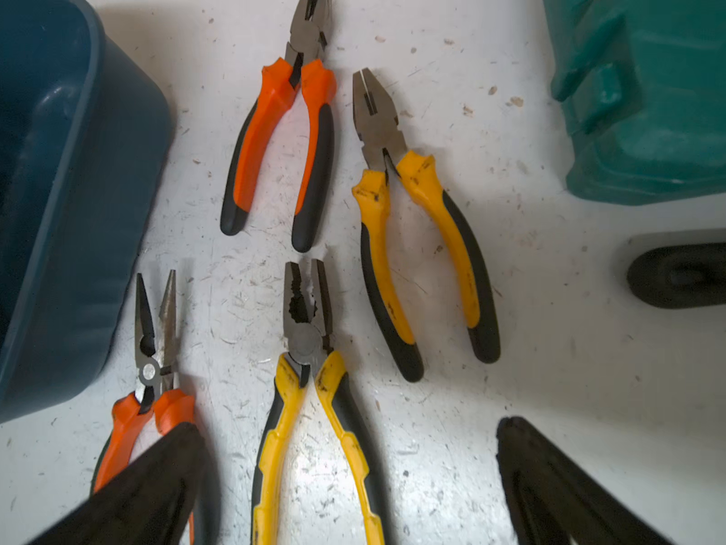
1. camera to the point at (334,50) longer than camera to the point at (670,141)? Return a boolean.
True
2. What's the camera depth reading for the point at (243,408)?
18.7 centimeters.
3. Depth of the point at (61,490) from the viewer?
19.6 centimeters.
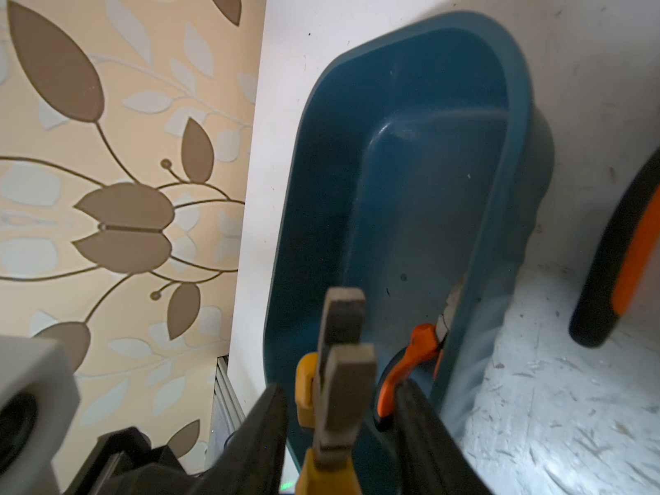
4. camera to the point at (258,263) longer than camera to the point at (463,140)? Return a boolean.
True
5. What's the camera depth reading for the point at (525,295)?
13.9 centimeters.
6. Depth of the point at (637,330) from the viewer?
10.7 centimeters.
